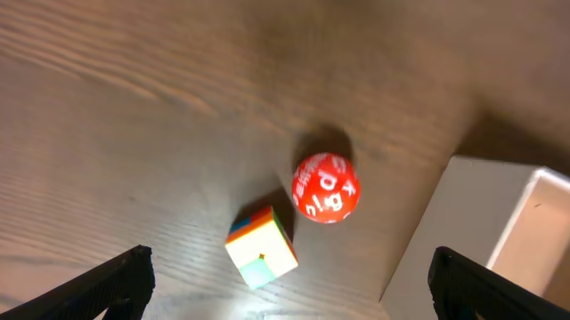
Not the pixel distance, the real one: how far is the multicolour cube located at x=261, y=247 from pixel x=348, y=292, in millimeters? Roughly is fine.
133

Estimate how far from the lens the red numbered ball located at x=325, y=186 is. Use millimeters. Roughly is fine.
244

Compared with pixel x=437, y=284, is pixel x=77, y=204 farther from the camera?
yes

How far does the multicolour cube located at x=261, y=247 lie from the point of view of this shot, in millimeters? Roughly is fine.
256

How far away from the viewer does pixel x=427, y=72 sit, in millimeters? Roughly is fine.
304

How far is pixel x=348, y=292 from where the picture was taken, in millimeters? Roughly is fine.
322

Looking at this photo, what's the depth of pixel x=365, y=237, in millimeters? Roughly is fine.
317

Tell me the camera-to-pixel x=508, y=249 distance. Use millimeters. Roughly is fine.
333

